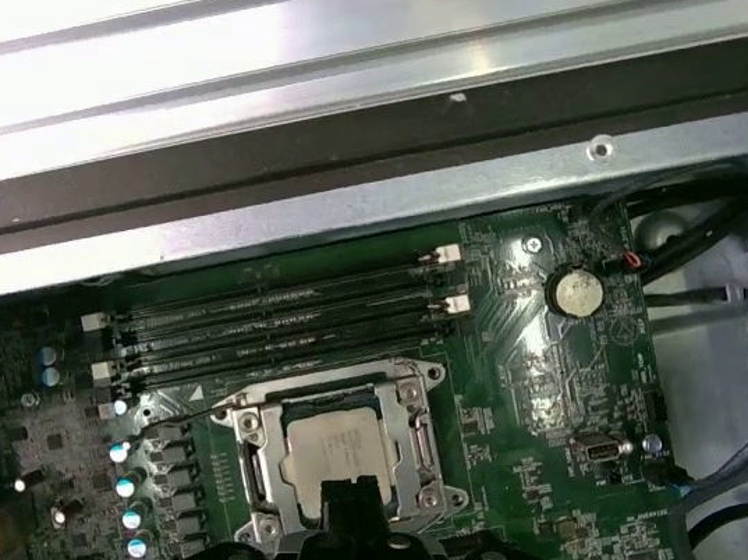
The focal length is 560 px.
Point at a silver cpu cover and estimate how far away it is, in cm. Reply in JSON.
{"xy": [347, 422], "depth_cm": 23.1}
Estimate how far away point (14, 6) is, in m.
0.262
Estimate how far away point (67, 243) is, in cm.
9.1
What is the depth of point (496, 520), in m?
0.239
